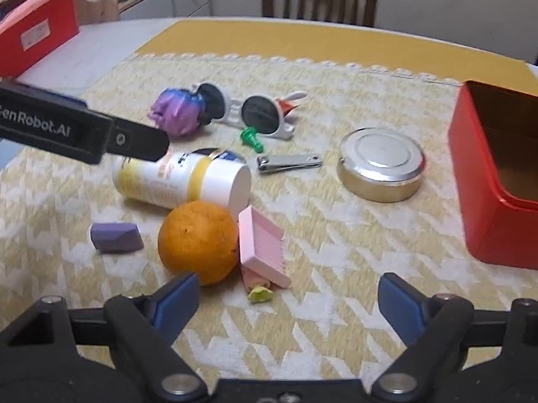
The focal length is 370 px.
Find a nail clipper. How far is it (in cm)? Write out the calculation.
Location: (290, 163)
Endpoints: (257, 165), (322, 160)
Apparent size = sqrt((322 - 257)^2 + (165 - 160)^2) = 65 px
Physical size: about 5.8 cm
Distance from the camera = focal length * physical size / apparent size = 370 * 5.8 / 65 = 33.0 cm
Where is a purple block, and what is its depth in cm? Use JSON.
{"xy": [116, 238], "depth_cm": 24.1}
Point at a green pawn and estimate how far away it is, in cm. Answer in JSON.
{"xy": [251, 140], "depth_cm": 34.1}
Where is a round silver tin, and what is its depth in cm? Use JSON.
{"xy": [381, 163], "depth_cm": 29.2}
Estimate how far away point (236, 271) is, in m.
0.243
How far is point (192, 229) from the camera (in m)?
0.208
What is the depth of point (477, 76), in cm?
48.7
